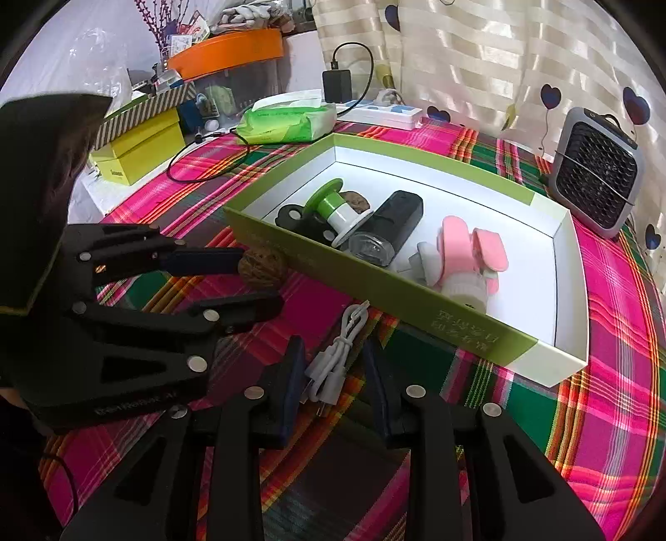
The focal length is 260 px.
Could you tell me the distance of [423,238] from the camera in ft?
0.577

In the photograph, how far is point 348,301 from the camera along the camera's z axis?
14.8cm

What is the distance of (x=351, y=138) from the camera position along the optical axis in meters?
0.228

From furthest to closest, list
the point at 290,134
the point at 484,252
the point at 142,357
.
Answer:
the point at 290,134 → the point at 484,252 → the point at 142,357

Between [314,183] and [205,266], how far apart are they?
0.136 meters

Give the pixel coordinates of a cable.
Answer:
(337, 358)

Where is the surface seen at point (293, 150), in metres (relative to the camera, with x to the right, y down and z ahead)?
(-0.050, -0.166, 0.301)

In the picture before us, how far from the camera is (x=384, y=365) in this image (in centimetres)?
9.3

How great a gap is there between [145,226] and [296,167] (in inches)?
5.37

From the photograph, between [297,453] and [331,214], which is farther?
[331,214]

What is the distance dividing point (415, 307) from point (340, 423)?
0.067 metres

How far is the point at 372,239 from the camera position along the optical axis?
152 mm

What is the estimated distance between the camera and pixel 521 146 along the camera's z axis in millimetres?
318

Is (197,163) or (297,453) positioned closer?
(297,453)

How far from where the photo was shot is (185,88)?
31.8 centimetres

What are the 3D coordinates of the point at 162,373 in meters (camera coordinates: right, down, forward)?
(-0.061, 0.034, 0.073)

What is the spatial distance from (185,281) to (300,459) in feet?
0.472

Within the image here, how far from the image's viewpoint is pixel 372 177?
0.763ft
